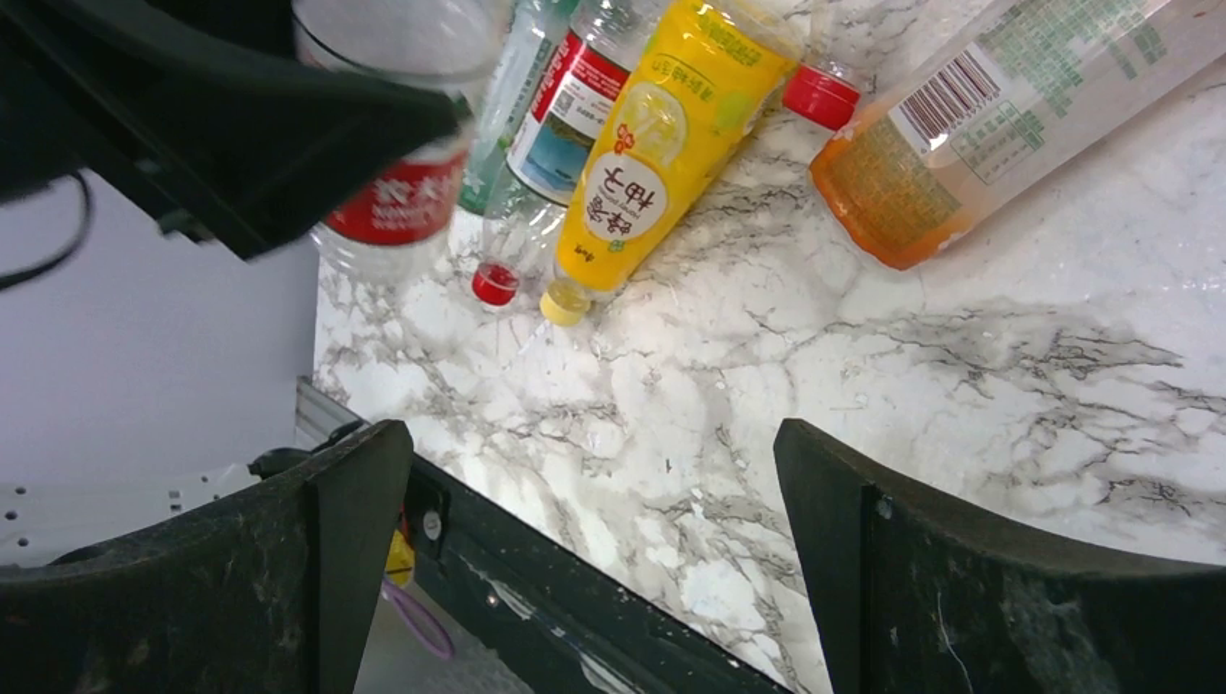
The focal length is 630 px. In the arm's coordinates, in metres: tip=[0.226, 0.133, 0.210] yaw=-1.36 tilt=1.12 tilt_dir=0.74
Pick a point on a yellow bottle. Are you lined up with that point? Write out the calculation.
Yellow bottle: at (722, 57)
Going straight down, the gripper lands at: (907, 392)
Error right in the image ≈ -0.054 m
Error up in the image ≈ 0.153 m
Image right, in the arm's axes = (cos(yaw), sin(yaw)) = (cos(-1.36), sin(-1.36)) = (0.209, -0.978)
Image up, in the arm's axes = (-sin(yaw), cos(yaw)) = (0.978, 0.209)
Move = error right · image right + error up · image up = -0.054 · (0.209, -0.978) + 0.153 · (0.978, 0.209) = (0.138, 0.085) m
Goal = tip + move = (0.226, 0.133) + (0.138, 0.085) = (0.364, 0.218) m
Distance to move = √(0.138² + 0.085²) = 0.162 m
Lined up (within 0.02 m)? 0.162 ≥ 0.02, so no
